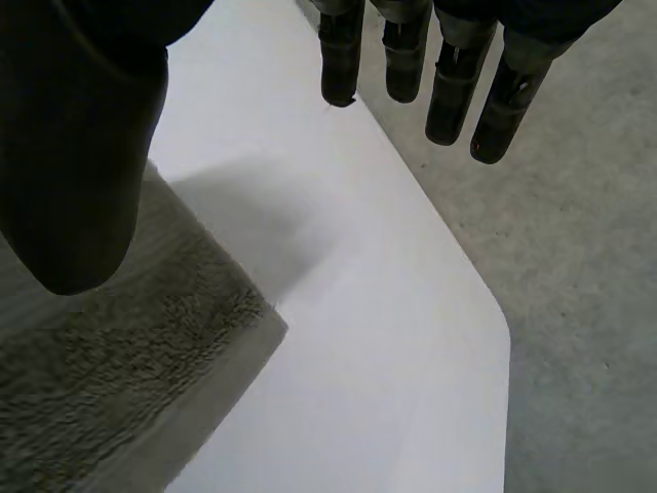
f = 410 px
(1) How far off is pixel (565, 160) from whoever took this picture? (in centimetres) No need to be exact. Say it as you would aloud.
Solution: forty-seven centimetres
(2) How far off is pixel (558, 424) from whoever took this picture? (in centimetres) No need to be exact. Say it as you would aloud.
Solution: sixty centimetres
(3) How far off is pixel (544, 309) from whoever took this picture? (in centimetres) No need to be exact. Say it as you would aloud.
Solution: fifty-five centimetres
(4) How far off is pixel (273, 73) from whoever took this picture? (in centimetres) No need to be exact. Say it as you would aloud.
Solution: thirty-nine centimetres
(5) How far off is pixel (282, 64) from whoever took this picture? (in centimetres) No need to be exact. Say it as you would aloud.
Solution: forty-one centimetres
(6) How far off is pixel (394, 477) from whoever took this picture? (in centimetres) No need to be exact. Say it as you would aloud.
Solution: twenty-five centimetres
